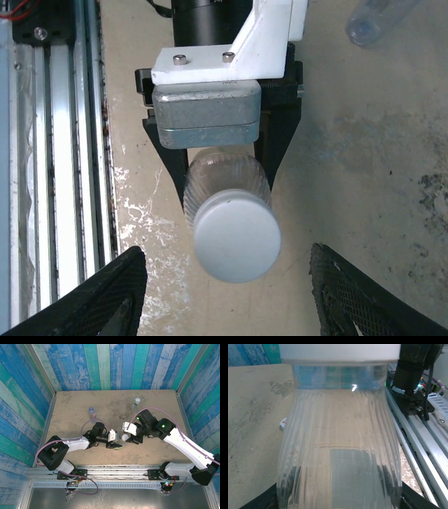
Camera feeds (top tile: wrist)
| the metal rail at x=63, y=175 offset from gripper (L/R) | left: 192 millimeters |
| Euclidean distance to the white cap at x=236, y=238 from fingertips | 21 millimeters |
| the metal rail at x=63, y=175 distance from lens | 317 millimeters |
